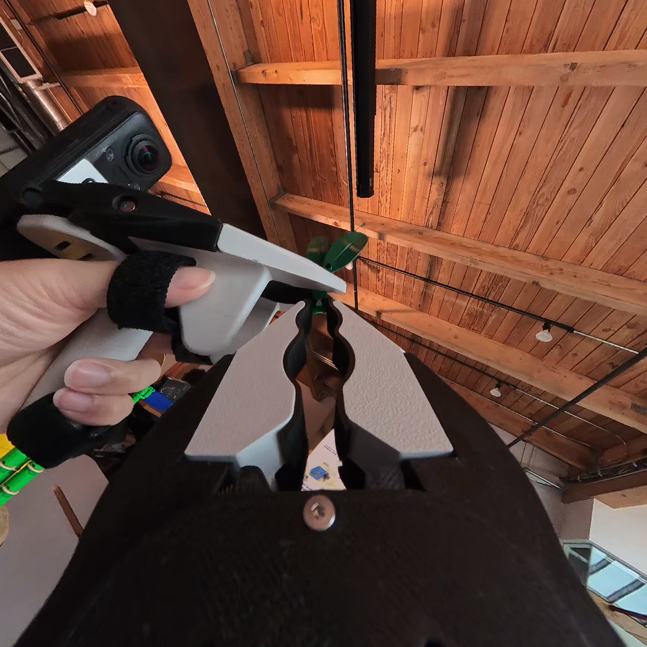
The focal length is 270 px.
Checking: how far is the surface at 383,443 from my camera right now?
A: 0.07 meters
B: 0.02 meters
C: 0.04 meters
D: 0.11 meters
A
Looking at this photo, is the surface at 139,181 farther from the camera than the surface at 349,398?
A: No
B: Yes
B
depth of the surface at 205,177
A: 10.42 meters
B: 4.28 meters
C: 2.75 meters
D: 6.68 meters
C
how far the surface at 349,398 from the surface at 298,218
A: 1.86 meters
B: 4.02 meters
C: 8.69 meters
B
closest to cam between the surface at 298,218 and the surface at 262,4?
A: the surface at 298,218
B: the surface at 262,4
B
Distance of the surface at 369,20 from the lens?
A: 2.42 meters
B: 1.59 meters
B
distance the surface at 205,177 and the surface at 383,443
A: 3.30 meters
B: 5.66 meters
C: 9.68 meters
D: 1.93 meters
A
